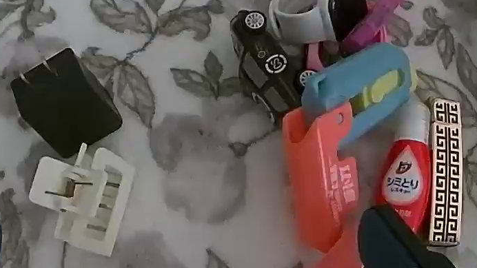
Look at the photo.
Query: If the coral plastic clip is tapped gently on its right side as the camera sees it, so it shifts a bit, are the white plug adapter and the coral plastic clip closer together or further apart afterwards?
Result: closer together
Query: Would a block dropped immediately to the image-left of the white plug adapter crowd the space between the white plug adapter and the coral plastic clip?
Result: no
